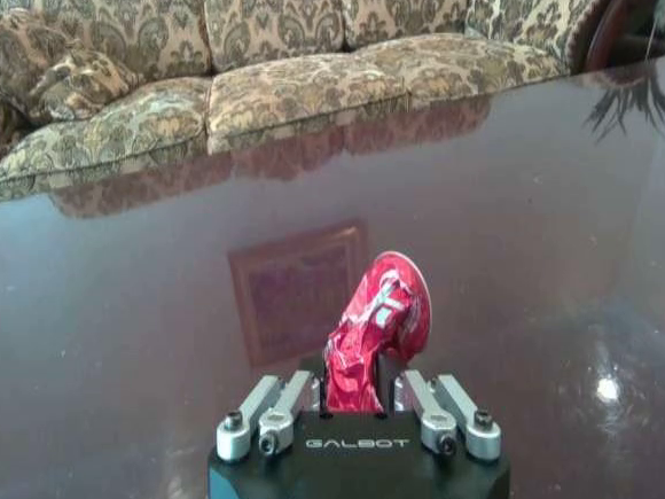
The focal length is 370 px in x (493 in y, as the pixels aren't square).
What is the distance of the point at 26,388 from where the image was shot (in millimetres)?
300

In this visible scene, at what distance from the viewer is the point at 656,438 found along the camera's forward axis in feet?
0.75

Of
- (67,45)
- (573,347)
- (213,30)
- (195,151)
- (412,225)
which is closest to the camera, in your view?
(573,347)

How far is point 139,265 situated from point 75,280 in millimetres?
68

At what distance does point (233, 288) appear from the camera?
14.40 inches

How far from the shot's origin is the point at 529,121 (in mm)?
610

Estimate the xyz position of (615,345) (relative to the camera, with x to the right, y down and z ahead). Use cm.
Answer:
(21.3, 5.4, 28.2)

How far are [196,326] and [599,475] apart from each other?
30.3 cm

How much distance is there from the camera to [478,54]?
117.0cm

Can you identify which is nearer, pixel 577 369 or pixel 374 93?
pixel 577 369

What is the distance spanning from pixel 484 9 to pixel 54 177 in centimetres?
152.4

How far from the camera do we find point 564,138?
548mm

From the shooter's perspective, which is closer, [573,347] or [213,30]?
[573,347]

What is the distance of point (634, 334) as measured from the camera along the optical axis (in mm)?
289

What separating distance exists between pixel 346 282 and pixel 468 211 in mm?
170

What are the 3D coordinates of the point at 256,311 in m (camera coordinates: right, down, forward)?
(-0.070, 0.042, 0.339)

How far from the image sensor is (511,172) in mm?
489
